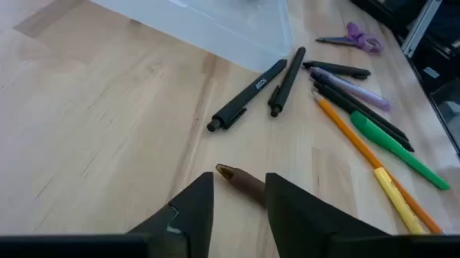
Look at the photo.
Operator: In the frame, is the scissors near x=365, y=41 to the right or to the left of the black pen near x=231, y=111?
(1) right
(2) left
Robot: (1) right
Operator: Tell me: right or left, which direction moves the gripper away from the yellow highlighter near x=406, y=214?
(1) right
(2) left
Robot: (2) left
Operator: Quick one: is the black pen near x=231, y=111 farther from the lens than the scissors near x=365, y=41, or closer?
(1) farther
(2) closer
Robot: (2) closer
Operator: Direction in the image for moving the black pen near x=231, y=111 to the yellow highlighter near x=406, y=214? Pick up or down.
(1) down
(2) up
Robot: (1) down
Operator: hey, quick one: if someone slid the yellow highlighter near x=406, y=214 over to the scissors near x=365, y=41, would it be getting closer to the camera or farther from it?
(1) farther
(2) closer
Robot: (1) farther
